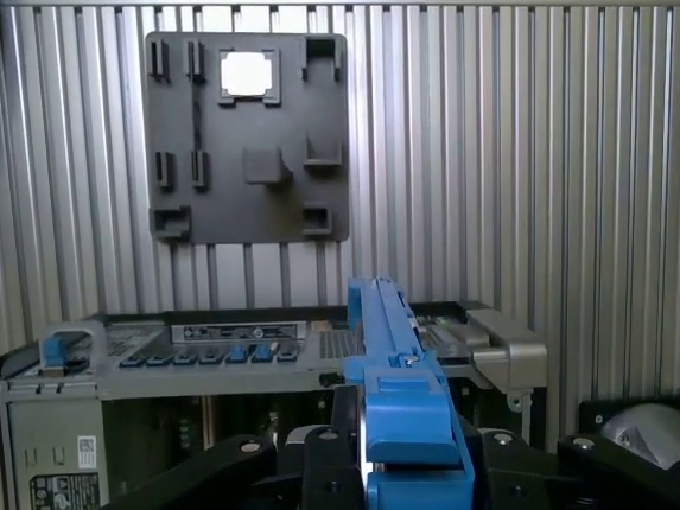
Question: What is the distance between the camera and the spot at pixel <529, 5>?
Answer: 51.3 cm.

Question: Which one is more distant from the lens: the spot at pixel <110, 498> or the spot at pixel <114, 208>?
Answer: The spot at pixel <114, 208>.

Question: distance from camera to the spot at pixel <232, 452>?
Answer: 10.9 cm.

Question: The spot at pixel <78, 164> — depth?
Answer: 48.9 cm.

